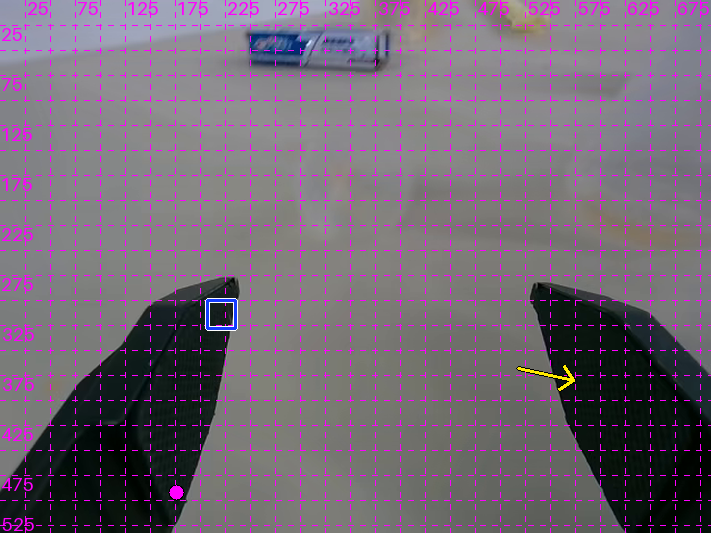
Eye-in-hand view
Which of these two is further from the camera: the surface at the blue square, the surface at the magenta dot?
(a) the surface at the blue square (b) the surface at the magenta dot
a
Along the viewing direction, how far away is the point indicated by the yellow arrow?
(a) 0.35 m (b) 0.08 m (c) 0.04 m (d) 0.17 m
b
